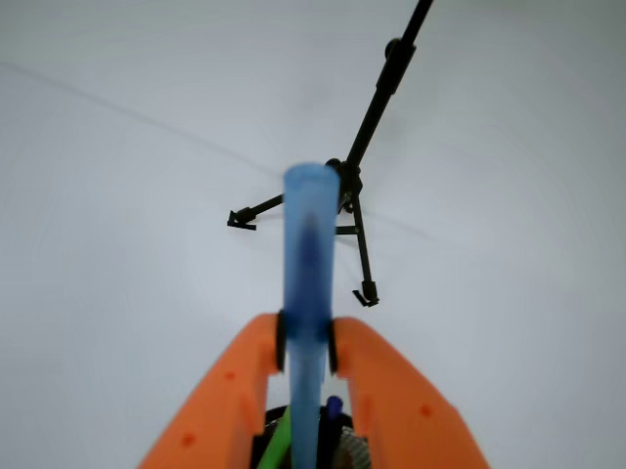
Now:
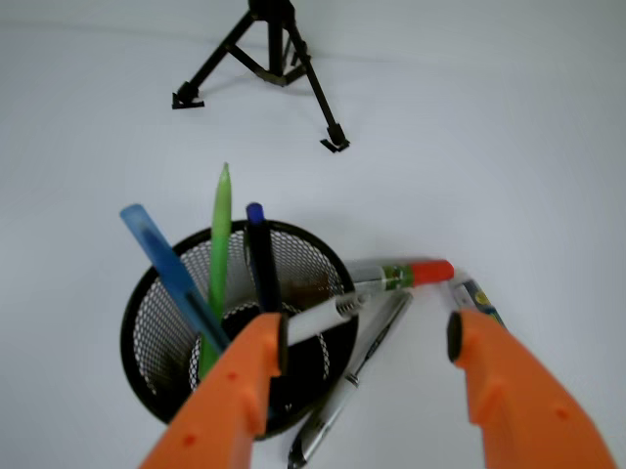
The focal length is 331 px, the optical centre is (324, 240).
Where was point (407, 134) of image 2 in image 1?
[431, 305]
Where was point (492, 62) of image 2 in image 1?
[508, 258]
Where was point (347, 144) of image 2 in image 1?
[377, 301]
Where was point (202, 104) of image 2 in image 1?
[254, 227]
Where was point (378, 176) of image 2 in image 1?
[402, 342]
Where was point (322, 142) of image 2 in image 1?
[354, 292]
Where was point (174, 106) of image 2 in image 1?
[229, 223]
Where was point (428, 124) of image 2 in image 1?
[451, 301]
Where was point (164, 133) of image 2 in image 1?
[215, 247]
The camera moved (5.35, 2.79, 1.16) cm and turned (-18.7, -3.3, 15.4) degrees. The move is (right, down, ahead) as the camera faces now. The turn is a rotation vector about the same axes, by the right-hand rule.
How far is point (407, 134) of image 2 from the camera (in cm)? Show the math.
Match in image 1: (431, 305)
Lens distortion: small
Corrected for the turn = (431, 305) rotated by (18.7, 3.3, -15.4) degrees = (452, 163)
Parallax in x = 452 - 407 = 45 px
Pixels from centre = 452 - 324 = 128 px
Depth = (focal length × move right - pixels from centre × move ahead) / parallax = (331 × 5.35 - 128 × 1.16) / 45 = (1770.85 - 148.48) / 45 = 1622.37 / 45 = 36.1 cm
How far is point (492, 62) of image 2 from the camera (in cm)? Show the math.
Match in image 1: (508, 258)
Lens distortion: small
Corrected for the turn = (508, 258) rotated by (18.7, 3.3, -15.4) degrees = (529, 89)
Parallax in x = 529 - 492 = 37 px
Pixels from centre = 529 - 324 = 205 px
Depth = (focal length × move right - pixels from centre × move ahead) / parallax = (331 × 5.35 - 205 × 1.16) / 37 = (1770.85 - 237.8) / 37 = 1533.05 / 37 = 41.4 cm
